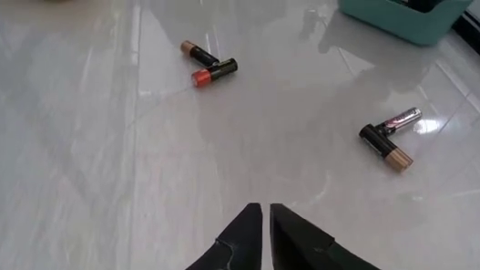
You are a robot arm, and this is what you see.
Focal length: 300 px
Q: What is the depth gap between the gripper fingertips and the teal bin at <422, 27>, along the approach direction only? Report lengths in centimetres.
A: 27.4 centimetres
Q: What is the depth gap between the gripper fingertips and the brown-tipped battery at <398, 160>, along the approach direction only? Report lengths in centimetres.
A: 13.2 centimetres
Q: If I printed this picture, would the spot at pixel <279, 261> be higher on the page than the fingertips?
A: no
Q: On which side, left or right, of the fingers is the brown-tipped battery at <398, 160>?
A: right
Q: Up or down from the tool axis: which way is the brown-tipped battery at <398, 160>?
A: down
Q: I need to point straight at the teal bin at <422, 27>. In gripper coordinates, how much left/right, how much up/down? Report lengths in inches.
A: right 8.0 inches, then up 3.4 inches
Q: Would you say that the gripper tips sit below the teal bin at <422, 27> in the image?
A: yes
